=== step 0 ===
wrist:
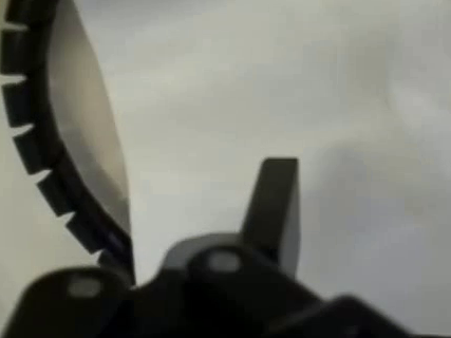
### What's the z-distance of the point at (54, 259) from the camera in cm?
The camera is 23.0 cm from the point at (54, 259).

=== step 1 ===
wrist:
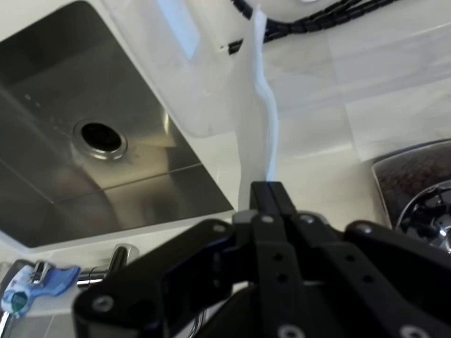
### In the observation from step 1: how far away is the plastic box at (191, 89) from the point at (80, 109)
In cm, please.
Estimated: 34.6 cm.

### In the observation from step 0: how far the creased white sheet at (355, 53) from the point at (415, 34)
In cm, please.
It comes to 1.5 cm.

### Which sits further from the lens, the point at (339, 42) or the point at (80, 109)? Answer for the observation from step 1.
The point at (80, 109) lies farther out.

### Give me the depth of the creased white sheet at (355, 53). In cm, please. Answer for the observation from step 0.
It's 17.4 cm away.

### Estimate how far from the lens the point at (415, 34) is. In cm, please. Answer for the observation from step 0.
Maybe 16.9 cm.

